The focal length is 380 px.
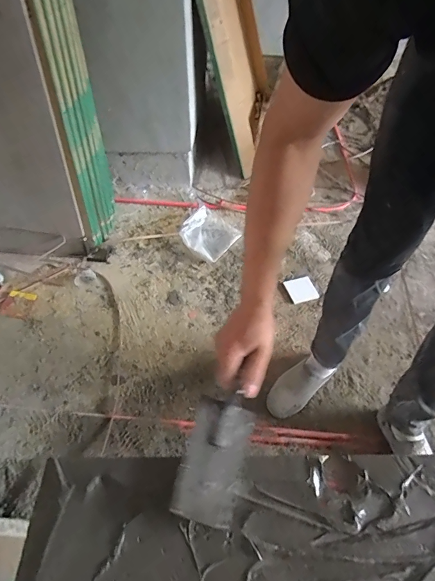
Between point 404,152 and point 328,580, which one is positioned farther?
point 404,152

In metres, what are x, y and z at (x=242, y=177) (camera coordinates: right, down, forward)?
(0.126, -0.560, 1.870)

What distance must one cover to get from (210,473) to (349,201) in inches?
62.30

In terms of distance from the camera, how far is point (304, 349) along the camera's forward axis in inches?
47.65

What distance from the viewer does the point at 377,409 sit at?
110.3 centimetres

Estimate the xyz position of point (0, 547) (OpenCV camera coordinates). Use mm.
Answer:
(-477, 563, 826)

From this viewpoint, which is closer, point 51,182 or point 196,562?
point 196,562

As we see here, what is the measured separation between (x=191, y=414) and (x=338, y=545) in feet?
2.014

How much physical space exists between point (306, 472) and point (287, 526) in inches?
2.98

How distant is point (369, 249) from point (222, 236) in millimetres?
858

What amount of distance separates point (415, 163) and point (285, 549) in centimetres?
66.0

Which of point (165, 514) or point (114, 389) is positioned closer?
point (165, 514)

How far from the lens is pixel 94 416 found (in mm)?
1045

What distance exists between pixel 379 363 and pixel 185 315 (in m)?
0.659

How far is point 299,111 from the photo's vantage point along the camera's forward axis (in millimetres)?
496

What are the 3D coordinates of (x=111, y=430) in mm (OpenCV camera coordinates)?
(-285, 376, 1014)

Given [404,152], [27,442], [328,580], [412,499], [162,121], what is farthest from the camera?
[162,121]

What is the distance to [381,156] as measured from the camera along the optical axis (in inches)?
27.56

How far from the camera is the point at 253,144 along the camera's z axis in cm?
225.5

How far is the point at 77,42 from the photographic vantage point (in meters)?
1.129

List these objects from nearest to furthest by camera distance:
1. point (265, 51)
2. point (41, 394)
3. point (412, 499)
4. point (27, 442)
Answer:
1. point (412, 499)
2. point (27, 442)
3. point (41, 394)
4. point (265, 51)

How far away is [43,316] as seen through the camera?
1.298 metres

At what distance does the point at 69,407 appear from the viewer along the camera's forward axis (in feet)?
3.467
